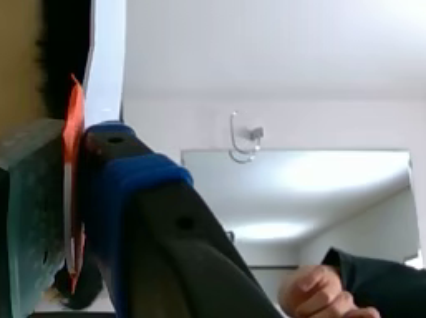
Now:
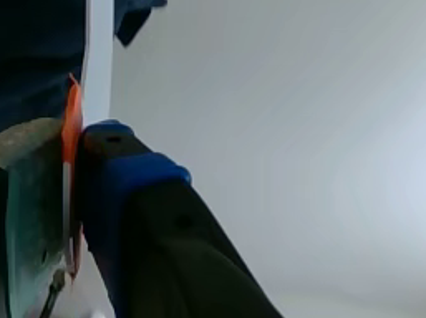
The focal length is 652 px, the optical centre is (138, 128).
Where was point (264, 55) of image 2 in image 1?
out of view
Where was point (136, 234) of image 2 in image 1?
on the gripper
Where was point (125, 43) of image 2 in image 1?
out of view
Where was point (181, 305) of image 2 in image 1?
on the gripper
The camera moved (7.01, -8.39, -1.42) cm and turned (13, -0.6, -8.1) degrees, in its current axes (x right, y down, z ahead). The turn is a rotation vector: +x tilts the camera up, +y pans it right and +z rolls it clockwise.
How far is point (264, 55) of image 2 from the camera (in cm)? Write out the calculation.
Match in image 1: out of view, so can't triangulate
Estimated depth ≈ 135.6 cm
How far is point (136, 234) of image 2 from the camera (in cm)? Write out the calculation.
Match in image 1: it moves with the camera, so can't triangulate
Estimated depth ≈ 9.7 cm
